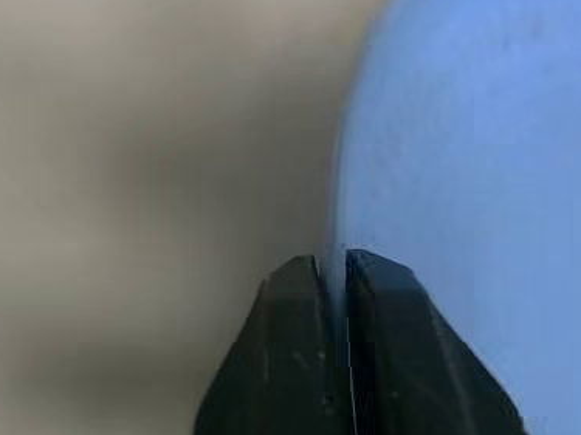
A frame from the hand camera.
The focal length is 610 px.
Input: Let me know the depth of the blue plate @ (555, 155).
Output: The estimated depth of the blue plate @ (555, 155) from the camera is 14.2 centimeters.
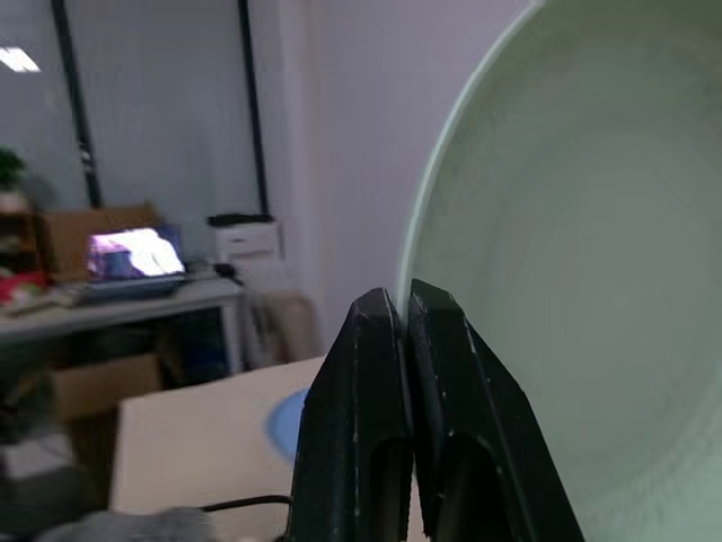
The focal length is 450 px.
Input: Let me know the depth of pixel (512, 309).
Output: The estimated depth of pixel (512, 309) from the camera is 11.9 centimeters.
